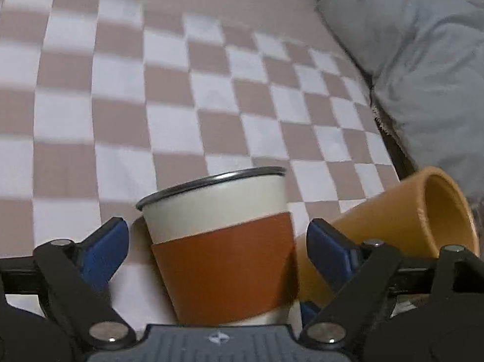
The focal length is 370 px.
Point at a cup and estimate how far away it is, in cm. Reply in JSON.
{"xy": [224, 252], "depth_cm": 15.5}
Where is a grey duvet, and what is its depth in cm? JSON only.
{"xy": [465, 85], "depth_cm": 47.3}
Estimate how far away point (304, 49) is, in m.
0.41
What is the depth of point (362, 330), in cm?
6.3
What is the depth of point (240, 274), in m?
0.15
